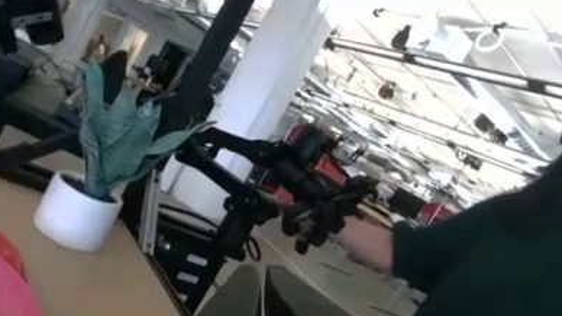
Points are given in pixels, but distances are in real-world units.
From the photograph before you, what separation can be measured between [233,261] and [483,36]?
4216 millimetres

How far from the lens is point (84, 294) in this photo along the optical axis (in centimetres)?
49.7

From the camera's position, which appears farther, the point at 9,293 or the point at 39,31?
the point at 39,31

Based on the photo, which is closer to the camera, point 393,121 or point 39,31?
point 39,31

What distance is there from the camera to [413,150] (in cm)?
500.5

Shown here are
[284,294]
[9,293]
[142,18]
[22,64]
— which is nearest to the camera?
[284,294]

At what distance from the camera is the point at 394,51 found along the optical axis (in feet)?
16.287

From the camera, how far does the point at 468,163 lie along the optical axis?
496.9 centimetres

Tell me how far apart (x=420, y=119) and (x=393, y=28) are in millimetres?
949

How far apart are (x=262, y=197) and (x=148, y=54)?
3820 millimetres

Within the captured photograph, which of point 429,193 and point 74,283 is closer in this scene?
point 74,283

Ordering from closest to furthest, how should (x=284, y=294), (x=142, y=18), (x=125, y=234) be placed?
(x=284, y=294), (x=125, y=234), (x=142, y=18)

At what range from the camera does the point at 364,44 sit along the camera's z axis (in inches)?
197.90

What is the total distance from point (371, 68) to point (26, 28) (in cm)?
472.6

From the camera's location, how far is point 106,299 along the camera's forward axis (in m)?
0.515

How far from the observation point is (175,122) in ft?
2.618

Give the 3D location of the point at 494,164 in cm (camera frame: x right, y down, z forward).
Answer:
(208.4, 8.0, 493.7)

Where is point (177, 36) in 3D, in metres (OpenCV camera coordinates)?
(-0.994, -1.143, 4.484)

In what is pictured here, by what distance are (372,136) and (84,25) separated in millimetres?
3060

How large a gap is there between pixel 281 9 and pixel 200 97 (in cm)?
352.3

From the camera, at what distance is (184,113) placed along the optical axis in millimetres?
800

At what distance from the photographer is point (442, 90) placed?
195.65 inches

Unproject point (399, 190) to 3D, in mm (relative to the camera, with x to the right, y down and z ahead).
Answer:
(1196, 347, 5021)
